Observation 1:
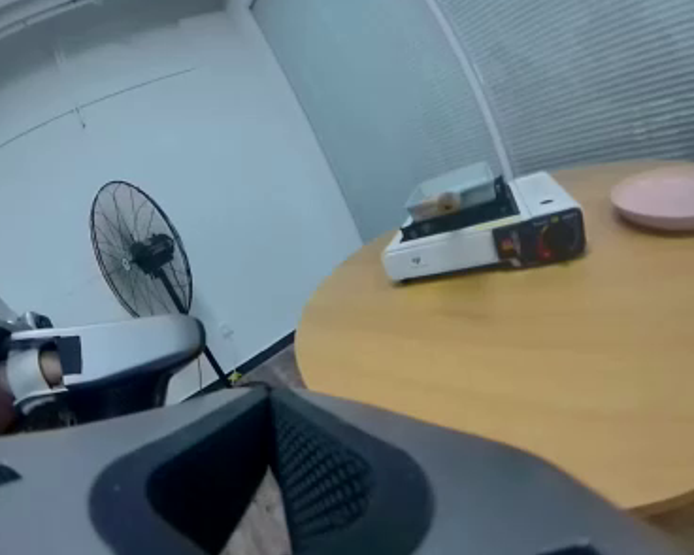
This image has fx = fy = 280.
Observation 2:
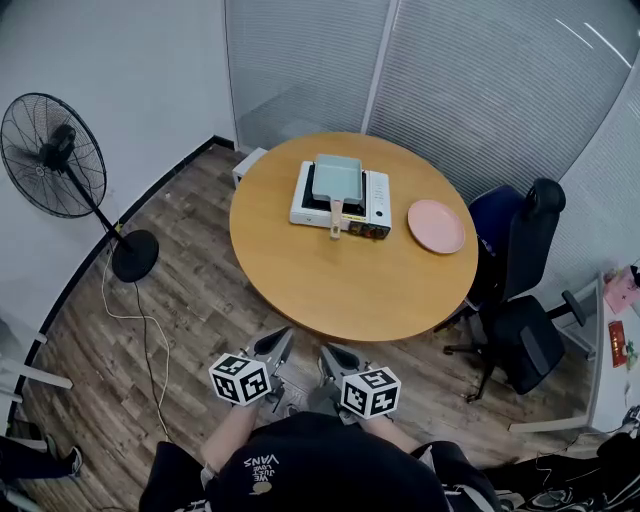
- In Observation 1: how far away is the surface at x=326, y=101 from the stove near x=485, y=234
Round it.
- It comes to 1.5 meters.
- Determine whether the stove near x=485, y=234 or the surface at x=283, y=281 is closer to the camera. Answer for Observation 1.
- Looks like the stove near x=485, y=234.
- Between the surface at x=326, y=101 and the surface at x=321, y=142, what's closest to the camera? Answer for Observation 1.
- The surface at x=326, y=101 is closer to the camera.
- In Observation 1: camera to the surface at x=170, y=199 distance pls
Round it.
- The depth is 1.5 meters.
